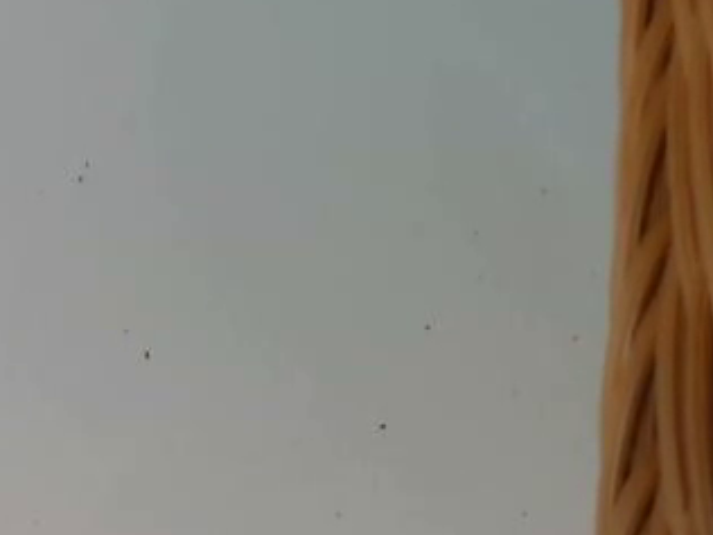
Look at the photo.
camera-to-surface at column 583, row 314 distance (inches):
11.7
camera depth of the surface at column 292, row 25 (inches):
11.9
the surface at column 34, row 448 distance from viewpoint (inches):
10.8
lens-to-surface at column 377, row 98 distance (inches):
11.8
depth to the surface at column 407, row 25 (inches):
12.0
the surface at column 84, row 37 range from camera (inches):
11.6
